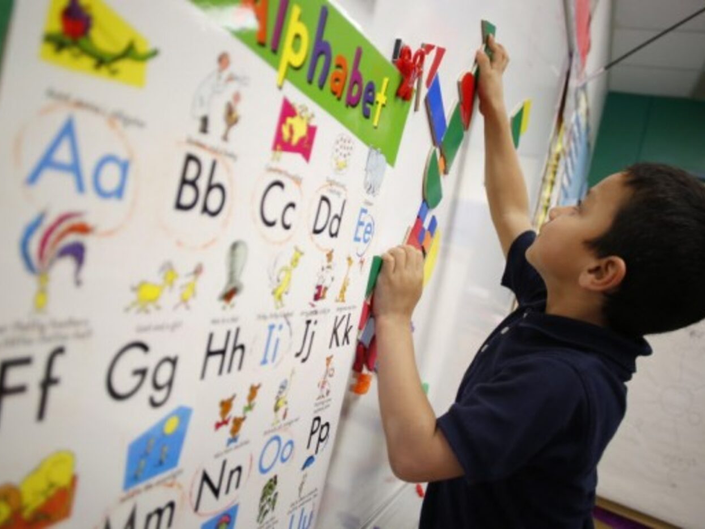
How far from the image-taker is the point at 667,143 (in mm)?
3806

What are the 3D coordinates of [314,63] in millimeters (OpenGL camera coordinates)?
(-28, 151, -371)

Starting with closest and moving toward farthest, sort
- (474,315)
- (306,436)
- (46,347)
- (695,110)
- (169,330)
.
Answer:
(46,347) < (169,330) < (306,436) < (474,315) < (695,110)

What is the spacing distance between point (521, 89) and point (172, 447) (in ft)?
2.92

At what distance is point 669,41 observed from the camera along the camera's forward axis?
9.83ft

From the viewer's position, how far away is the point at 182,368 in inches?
12.8

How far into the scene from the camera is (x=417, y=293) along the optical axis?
24.2 inches

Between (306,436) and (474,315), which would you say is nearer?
(306,436)

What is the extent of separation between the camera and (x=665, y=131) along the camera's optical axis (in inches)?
151

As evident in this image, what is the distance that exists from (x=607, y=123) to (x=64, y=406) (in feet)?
14.8

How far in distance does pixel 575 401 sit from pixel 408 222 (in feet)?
0.91

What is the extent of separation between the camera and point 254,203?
0.35 m

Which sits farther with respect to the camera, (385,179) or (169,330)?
(385,179)

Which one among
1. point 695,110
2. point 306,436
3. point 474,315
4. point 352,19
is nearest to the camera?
point 352,19

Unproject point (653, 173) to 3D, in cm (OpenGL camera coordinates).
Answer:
(38, 12, -63)

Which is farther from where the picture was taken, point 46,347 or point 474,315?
point 474,315

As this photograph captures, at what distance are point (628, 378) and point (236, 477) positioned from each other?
495 millimetres

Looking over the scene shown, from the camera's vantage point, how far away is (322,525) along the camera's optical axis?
604 mm

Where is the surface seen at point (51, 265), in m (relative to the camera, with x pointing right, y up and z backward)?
(-0.14, 0.00, -0.23)

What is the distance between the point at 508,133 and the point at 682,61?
10.6ft

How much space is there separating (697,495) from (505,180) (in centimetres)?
175

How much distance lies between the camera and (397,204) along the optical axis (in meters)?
0.58

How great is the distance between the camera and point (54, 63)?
21 cm
